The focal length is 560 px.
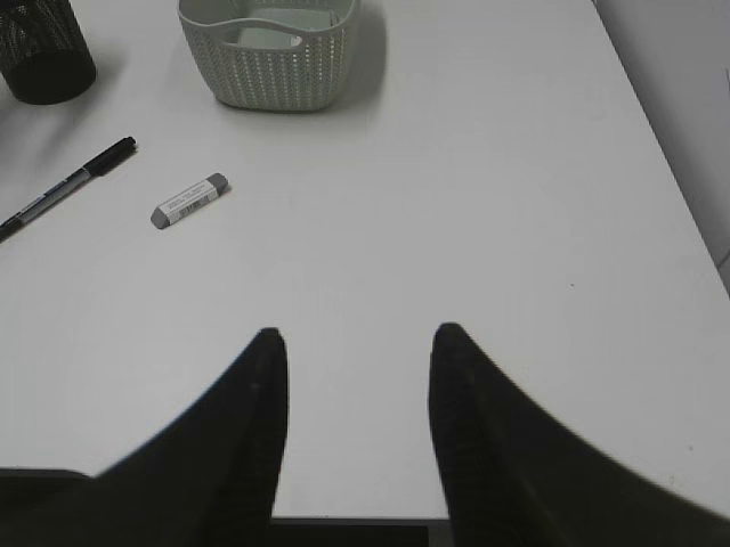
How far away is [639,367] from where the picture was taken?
36.2cm

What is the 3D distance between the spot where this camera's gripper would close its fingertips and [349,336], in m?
0.252

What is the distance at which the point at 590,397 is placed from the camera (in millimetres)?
350

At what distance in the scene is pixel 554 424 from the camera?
0.269ft

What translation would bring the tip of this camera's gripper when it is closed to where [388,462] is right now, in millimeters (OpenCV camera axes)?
(13, 95, 201)

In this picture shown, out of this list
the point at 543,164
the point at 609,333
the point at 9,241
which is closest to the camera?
the point at 609,333

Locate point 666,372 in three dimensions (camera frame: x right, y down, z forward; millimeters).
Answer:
(191, 77, 361)

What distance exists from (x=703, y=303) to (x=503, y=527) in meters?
0.389

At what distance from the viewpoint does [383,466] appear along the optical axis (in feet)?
1.051

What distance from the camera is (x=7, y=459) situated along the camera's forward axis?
31.9cm

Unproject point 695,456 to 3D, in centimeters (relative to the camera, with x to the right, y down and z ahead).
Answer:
(19.1, 11.9, 32.9)

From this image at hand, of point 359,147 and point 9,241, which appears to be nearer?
point 9,241

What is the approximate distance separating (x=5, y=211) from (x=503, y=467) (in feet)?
1.542

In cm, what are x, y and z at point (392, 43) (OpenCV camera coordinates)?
(2.6, -21.7, 58.4)

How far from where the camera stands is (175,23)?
600mm

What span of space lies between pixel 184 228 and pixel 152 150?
0.096 meters

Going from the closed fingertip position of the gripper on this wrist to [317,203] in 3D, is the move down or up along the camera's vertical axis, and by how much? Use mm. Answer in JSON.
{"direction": "up", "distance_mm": 64}

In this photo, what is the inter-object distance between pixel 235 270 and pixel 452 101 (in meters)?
0.264

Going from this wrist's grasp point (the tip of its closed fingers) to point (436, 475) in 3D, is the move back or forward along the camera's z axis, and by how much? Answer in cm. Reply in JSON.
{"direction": "forward", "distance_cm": 19.6}

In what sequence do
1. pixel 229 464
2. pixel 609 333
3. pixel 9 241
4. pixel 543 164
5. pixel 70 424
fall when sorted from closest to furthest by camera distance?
pixel 229 464
pixel 70 424
pixel 609 333
pixel 9 241
pixel 543 164

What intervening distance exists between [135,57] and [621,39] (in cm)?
50.6

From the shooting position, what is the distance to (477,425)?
0.276 feet

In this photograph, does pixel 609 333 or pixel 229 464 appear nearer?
pixel 229 464

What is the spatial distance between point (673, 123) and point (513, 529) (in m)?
0.537

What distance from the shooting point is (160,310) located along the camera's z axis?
0.380 metres

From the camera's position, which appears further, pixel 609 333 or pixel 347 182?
pixel 347 182

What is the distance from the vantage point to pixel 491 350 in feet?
1.205
